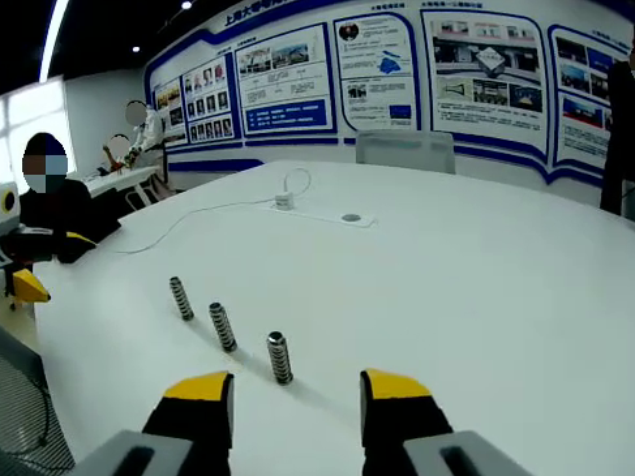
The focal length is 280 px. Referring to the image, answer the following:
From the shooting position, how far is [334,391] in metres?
0.213

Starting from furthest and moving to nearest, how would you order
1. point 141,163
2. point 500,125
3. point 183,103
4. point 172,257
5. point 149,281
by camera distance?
point 183,103 → point 141,163 → point 500,125 → point 172,257 → point 149,281

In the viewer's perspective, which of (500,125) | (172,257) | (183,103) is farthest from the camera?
(183,103)

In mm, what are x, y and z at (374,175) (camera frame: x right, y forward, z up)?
(203, 938, 220)

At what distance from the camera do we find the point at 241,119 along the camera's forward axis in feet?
9.382

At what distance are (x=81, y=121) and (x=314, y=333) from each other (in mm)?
4901

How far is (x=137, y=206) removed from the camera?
209.7 centimetres

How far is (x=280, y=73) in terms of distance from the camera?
235.6cm

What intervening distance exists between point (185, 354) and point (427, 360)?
0.249m

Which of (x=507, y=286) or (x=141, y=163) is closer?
(x=507, y=286)

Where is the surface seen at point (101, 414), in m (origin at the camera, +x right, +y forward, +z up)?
(-0.208, 0.163, -0.172)

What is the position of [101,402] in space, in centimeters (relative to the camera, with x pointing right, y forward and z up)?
(-21.6, 17.5, -16.7)

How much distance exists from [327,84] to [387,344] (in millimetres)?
2422

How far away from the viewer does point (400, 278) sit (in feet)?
1.197

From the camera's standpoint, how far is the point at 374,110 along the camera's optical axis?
2074 mm

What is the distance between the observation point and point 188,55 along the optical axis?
112.59 inches

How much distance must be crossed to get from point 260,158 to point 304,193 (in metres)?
2.433

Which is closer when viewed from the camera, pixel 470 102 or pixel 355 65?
pixel 470 102

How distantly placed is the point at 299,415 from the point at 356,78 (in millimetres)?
2381

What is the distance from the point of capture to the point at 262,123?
8.991 ft

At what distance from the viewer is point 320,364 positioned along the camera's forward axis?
0.243 meters

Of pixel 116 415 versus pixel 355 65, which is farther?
pixel 355 65

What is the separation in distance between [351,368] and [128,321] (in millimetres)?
294
